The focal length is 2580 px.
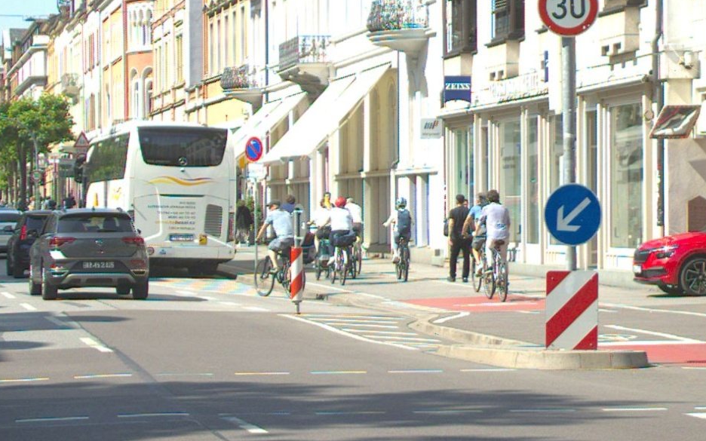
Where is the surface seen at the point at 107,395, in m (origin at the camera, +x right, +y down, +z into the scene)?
(-1.95, 1.38, 20.57)

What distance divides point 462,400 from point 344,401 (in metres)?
0.91

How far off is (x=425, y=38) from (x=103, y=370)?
4117cm

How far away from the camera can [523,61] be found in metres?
55.1

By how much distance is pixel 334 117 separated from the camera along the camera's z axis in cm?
7396

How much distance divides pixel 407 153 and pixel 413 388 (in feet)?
161

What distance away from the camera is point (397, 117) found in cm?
7171

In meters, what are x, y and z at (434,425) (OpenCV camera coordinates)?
(0.55, 1.37, 17.33)

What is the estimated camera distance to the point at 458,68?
206ft

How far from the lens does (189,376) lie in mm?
22407

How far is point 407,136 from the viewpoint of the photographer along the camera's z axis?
70.0 meters

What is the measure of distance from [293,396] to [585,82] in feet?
102

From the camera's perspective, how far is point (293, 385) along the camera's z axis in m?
21.6

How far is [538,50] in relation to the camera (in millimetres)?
54453

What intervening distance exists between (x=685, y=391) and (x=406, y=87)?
49.5m

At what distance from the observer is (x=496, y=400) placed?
19.8 m

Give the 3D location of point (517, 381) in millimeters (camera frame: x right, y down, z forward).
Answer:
(1416, 1372, 22245)
